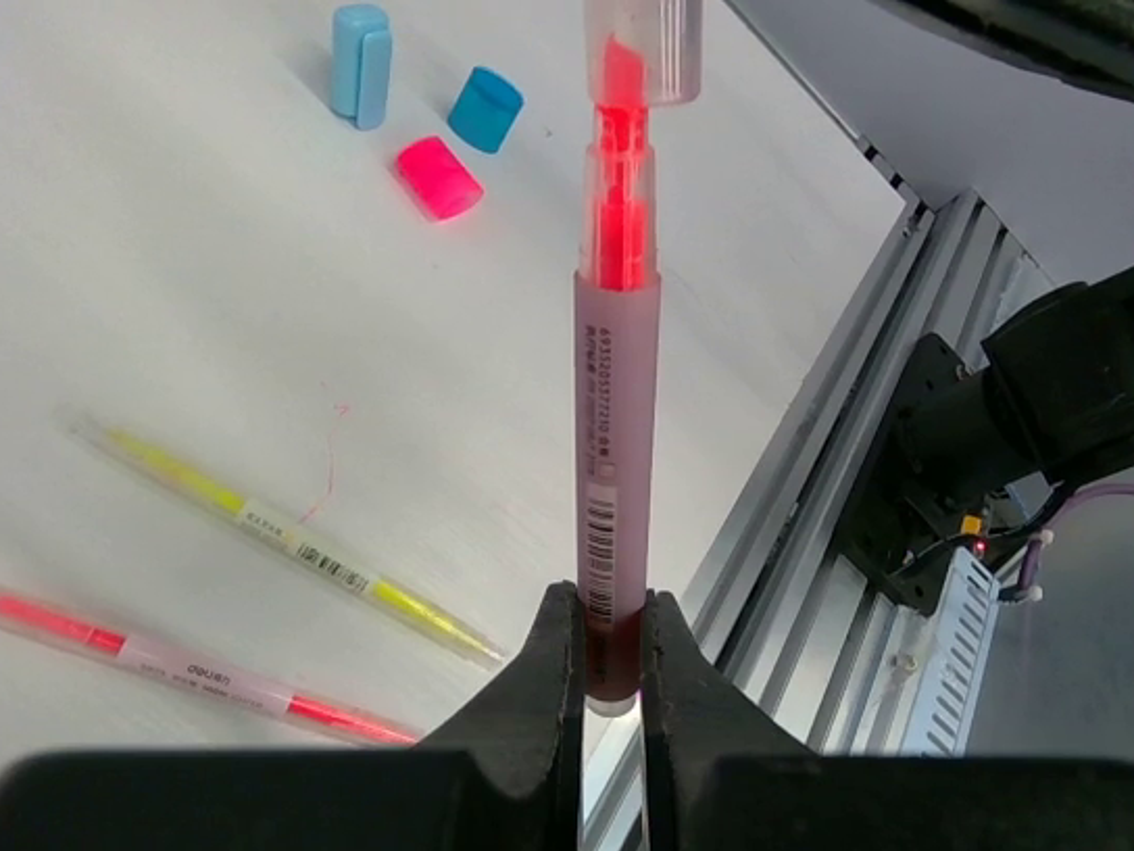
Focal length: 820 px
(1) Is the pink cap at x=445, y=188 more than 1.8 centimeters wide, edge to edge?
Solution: yes
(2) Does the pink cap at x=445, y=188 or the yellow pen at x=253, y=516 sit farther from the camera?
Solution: pink cap
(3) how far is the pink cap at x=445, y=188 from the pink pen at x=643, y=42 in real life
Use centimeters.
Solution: 29.4
